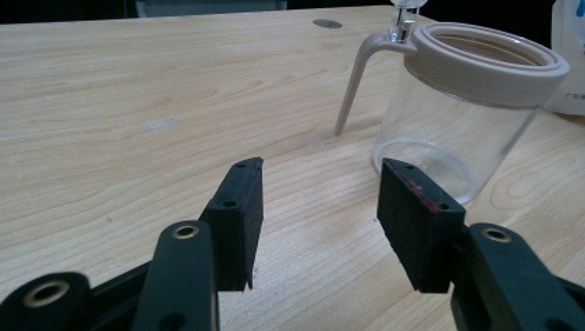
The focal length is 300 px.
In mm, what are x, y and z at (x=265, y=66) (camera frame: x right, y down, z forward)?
(-30, -110, 334)

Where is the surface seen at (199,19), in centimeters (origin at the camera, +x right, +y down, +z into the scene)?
(-13.5, -21.1, 43.1)

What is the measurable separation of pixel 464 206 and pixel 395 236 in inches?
5.35

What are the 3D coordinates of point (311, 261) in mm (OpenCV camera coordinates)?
(9, 49, 155)

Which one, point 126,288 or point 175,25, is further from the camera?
point 175,25

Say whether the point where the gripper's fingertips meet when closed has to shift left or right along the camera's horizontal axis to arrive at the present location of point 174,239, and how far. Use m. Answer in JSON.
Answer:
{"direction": "left", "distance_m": 0.035}

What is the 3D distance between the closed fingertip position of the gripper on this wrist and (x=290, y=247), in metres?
0.060

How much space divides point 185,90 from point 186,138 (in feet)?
0.251

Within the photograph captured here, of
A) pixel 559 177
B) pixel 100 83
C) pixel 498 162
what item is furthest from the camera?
pixel 100 83

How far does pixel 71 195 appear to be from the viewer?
17.1cm

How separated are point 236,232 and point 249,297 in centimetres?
7.9

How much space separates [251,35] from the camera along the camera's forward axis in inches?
15.99

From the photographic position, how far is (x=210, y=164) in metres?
0.203

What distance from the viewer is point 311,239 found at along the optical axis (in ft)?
0.544

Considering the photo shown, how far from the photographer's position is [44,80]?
0.857ft

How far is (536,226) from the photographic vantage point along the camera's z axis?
19.1 centimetres

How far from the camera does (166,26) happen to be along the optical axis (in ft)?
1.300

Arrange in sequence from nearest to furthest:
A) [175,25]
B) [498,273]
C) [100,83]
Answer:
1. [498,273]
2. [100,83]
3. [175,25]

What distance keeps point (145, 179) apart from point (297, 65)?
225mm

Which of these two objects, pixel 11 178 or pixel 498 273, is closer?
pixel 498 273

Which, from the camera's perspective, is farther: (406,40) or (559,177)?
(559,177)

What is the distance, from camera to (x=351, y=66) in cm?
36.1

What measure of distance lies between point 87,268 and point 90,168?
0.244 feet

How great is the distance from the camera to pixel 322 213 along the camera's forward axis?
0.595 ft

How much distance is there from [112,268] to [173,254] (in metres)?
0.106

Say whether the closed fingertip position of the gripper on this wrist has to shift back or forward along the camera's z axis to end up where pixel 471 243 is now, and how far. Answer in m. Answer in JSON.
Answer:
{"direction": "back", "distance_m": 0.048}

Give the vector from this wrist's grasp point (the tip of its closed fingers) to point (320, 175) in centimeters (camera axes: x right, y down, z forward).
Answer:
(1.0, -0.1, 9.3)
